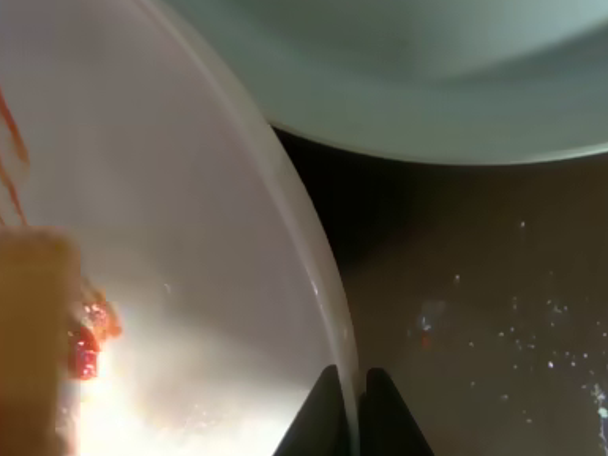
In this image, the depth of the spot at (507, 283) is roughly eleven centimetres.
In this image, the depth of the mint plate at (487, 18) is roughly ten centimetres.
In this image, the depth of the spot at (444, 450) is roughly thirteen centimetres.
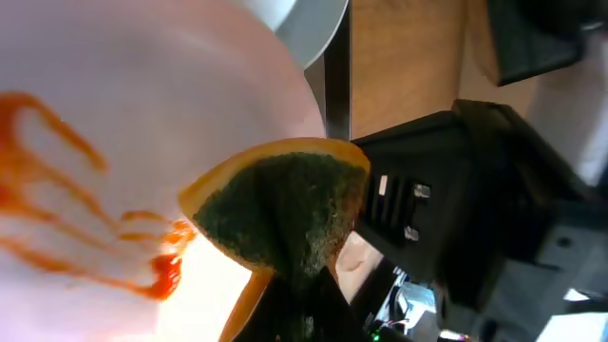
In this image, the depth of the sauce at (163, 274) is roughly twelve centimetres.
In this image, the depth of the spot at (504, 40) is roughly ten centimetres.
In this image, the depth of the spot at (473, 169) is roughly twelve centimetres.
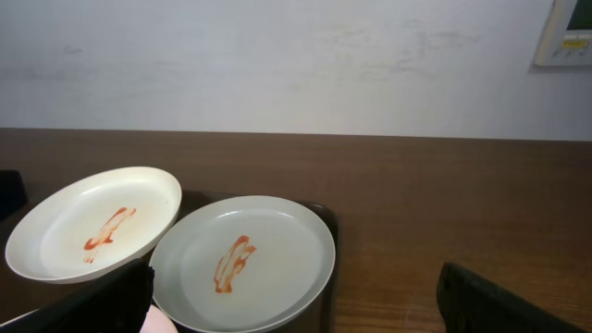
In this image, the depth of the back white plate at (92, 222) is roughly thirty-seven centimetres.
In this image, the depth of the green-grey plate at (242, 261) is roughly thirty-two centimetres.
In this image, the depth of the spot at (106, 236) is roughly thirty-five centimetres.
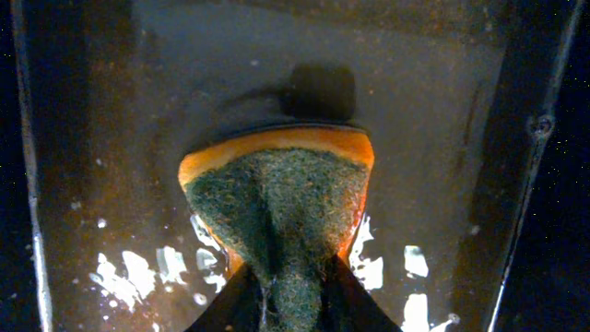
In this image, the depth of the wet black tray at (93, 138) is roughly ten centimetres.
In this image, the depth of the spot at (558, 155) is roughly ten centimetres.
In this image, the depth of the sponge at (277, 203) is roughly eight centimetres.
